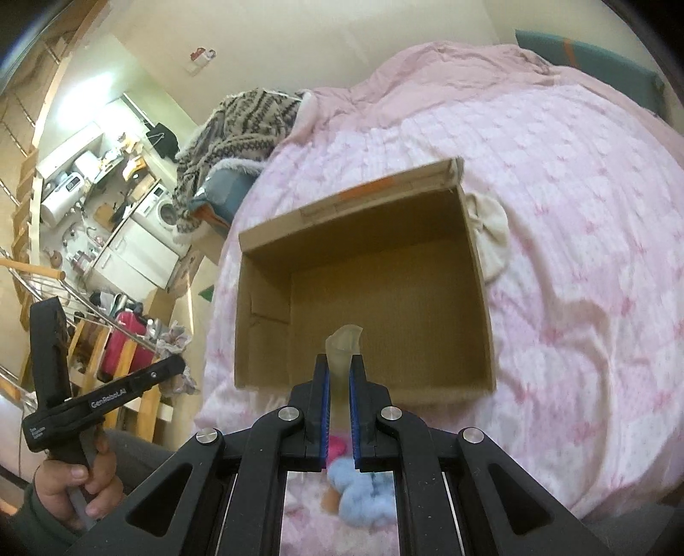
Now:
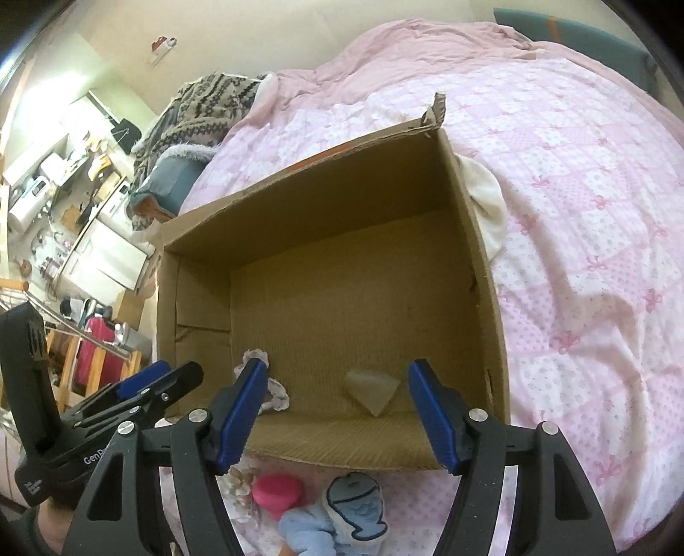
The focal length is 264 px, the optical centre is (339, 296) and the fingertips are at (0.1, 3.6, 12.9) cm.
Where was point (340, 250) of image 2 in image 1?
[383, 264]
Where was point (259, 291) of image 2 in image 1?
[315, 291]
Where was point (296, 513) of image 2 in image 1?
[343, 459]
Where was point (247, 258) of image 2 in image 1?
[308, 265]
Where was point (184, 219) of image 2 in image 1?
[257, 230]
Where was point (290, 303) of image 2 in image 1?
[340, 302]
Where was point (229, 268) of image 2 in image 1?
[291, 272]
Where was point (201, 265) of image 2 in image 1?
[270, 269]
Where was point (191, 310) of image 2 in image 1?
[262, 303]
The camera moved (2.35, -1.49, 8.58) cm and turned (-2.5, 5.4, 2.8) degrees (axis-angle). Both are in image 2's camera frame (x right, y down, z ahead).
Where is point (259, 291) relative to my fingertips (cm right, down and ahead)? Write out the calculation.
In image 1: (315, 291)
Lens distortion: too large to triangulate
Depth by eye ≈ 29.3 cm
Right of the camera ≈ -9.2 cm
Down from the camera ≈ -0.7 cm
From the fingertips = (right, down, depth) − fingertips = (-9.2, -0.7, 29.3) − (0.1, 3.6, 12.9) = (-9.3, -4.3, 16.4) cm
Would closing now pinch that exact spot? no
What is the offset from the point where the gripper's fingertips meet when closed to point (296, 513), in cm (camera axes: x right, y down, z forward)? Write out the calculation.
In image 1: (343, 459)
Lens distortion: too large to triangulate
Depth by eye ≈ 15.5 cm
Right of the camera ≈ -3.4 cm
Down from the camera ≈ 17.3 cm
From the fingertips = (right, down, depth) − fingertips = (-3.4, 17.3, 15.5) − (0.1, 3.6, 12.9) = (-3.5, 13.7, 2.6) cm
Would closing now pinch that exact spot? no
